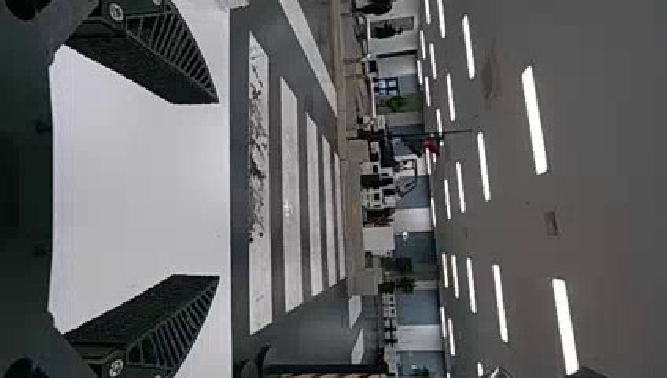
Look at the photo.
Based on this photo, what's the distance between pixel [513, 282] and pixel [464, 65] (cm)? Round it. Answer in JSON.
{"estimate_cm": 445}
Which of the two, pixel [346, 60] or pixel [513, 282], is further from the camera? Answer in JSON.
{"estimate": "pixel [346, 60]"}
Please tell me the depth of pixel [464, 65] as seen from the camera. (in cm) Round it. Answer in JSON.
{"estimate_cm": 710}
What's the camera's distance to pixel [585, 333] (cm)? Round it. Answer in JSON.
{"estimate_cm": 314}
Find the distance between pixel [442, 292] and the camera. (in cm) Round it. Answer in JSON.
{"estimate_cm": 1301}
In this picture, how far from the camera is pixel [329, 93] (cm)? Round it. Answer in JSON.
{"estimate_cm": 609}
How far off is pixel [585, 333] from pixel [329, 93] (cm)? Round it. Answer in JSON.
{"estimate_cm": 489}
